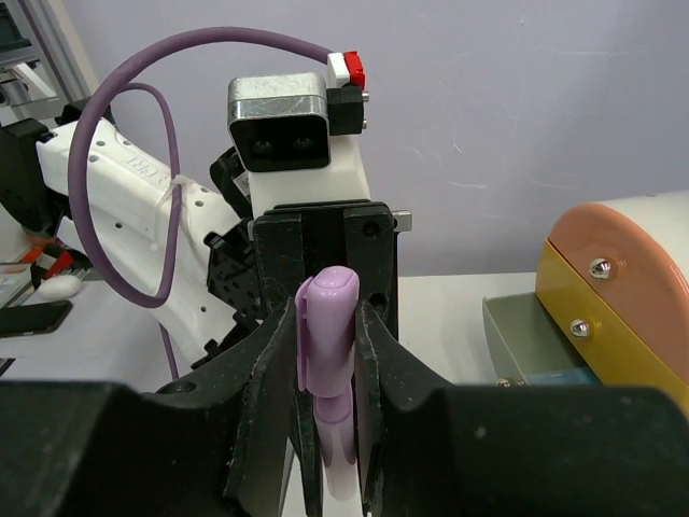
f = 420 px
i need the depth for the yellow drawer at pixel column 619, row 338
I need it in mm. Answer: It's about 373 mm away.
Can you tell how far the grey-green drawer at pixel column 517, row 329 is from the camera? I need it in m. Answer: 0.528 m from the camera.
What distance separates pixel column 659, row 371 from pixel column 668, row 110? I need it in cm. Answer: Approximately 43.8 cm.
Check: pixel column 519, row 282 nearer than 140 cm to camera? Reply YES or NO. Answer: YES
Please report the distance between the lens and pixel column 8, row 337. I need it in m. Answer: About 0.746 m from the camera.
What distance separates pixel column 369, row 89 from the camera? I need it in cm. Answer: Somewhere near 60.9 cm.
